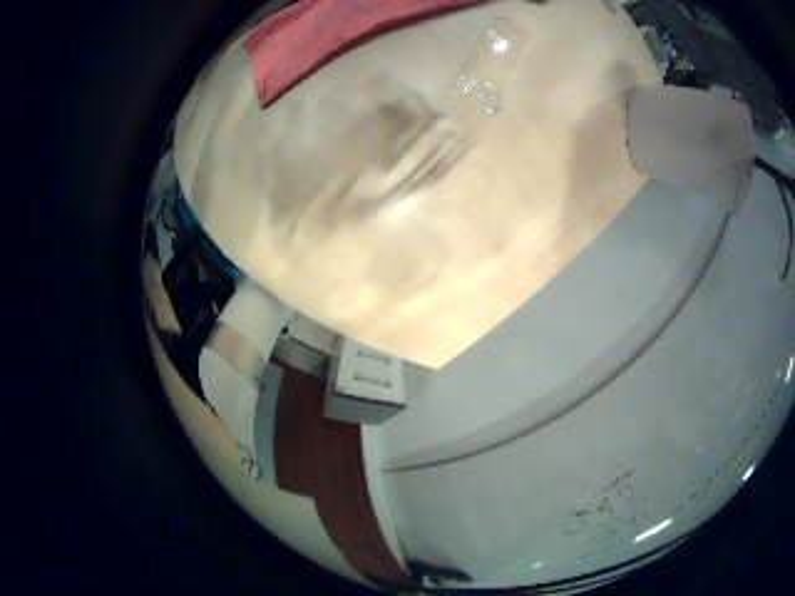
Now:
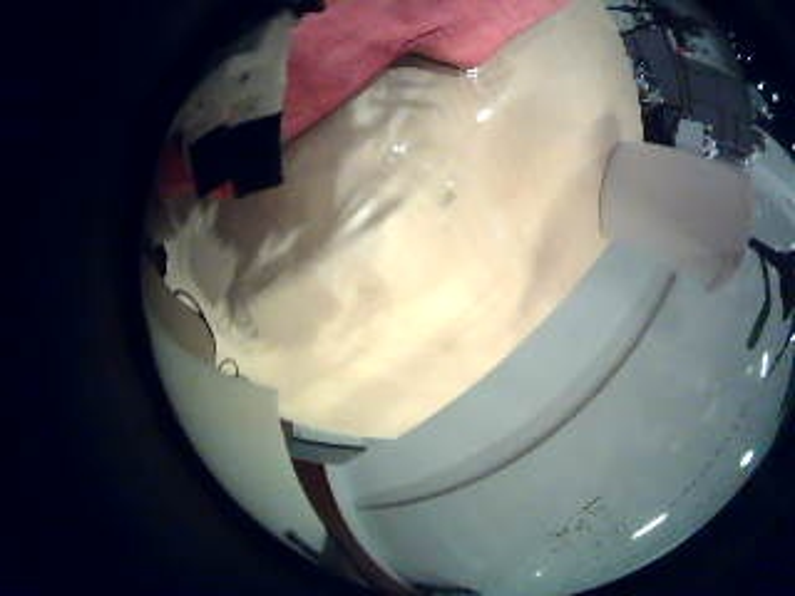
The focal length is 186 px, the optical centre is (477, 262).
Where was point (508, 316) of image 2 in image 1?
[551, 229]
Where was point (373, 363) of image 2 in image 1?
[434, 253]
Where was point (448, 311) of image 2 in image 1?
[500, 207]
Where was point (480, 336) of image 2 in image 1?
[527, 244]
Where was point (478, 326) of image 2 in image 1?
[524, 231]
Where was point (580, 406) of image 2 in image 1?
[620, 368]
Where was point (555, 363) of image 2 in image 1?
[598, 323]
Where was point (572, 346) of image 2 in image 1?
[616, 306]
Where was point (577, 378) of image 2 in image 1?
[619, 339]
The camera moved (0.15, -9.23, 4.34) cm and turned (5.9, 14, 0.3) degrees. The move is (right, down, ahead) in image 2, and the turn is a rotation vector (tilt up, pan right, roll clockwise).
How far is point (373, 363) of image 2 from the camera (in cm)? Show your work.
In image 1: (434, 253)
Lens distortion: too large to triangulate
Depth by eye ≈ 16.0 cm
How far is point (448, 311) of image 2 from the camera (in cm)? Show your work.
In image 1: (500, 207)
Lens distortion: small
Without the rotation = (500, 207) rotated by (-5.9, -14, -0.3) degrees = (454, 227)
Shift in y = 227 - 311 = -84 px
Pixels from centre = 227 - 262 = -35 px
Depth = (focal length * move down - pixels from centre * move ahead) / shift = (186 * (-9.23) - (-35) * 4.34) / (-84) = (-1716.78 - (-151.9)) / (-84) = -1564.88 / (-84) = 18.6 cm
